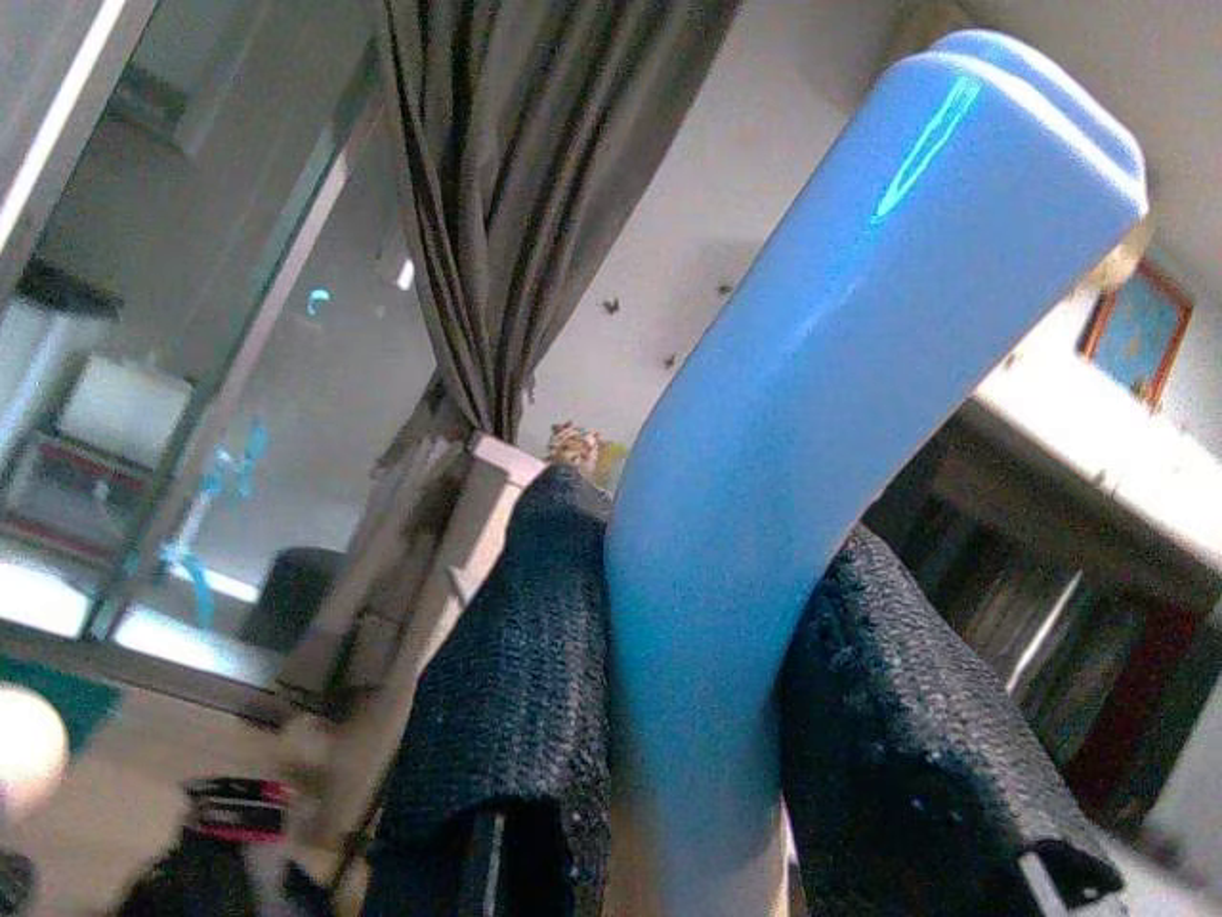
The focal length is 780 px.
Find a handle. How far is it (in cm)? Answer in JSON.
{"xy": [802, 440], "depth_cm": 6.7}
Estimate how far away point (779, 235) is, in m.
0.072
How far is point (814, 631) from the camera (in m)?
0.068
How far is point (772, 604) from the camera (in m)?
0.070
